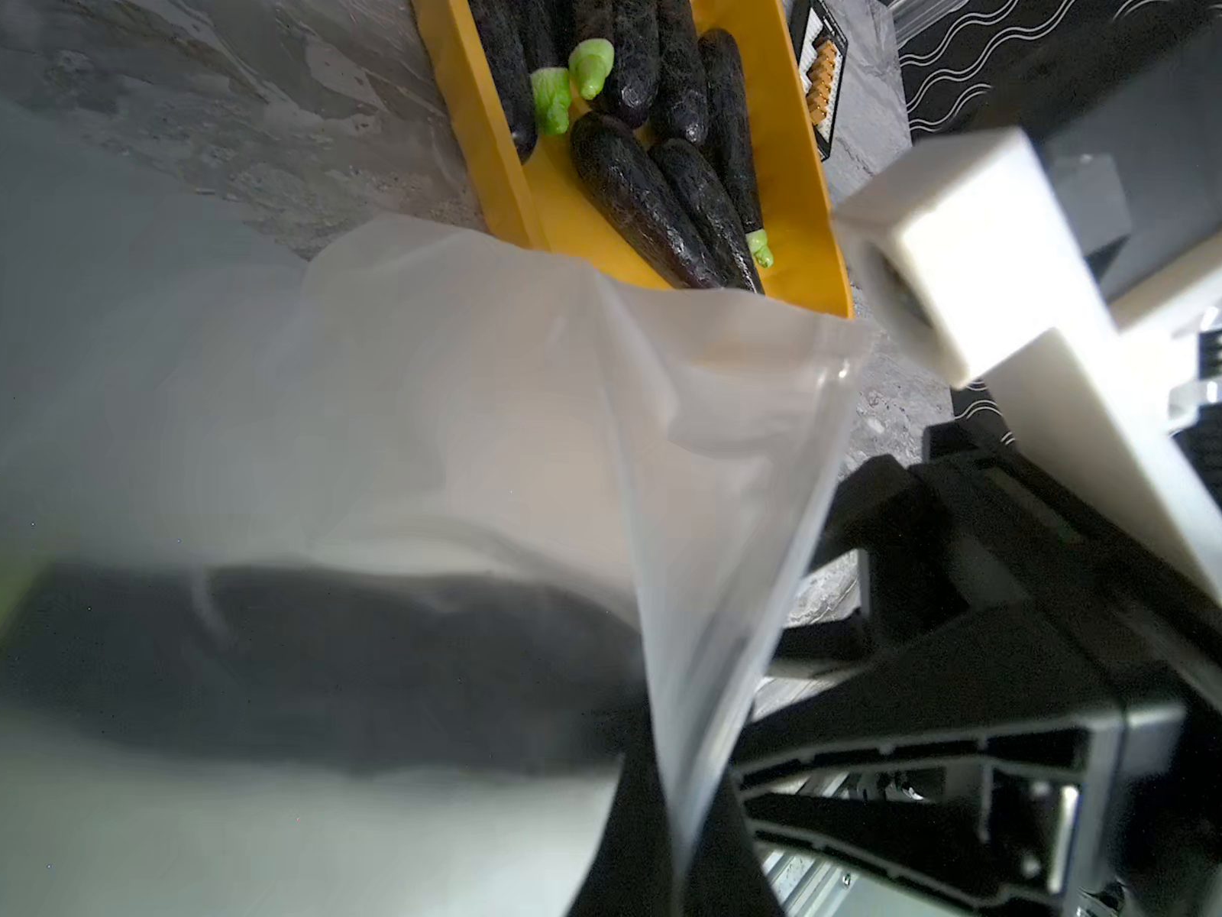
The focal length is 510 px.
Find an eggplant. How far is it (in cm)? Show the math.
Pixel: (648, 205)
Edge pixels: (614, 228), (669, 189)
Size in pixels = √((669 - 614)² + (228 - 189)²) = 67 px
True size ≈ 4.0 cm
Distance = focal length · true size / size in pixels = 510 · 4.0 / 67 = 30.4 cm
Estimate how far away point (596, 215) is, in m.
0.322
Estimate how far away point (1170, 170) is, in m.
0.078
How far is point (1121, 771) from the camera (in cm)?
8.9
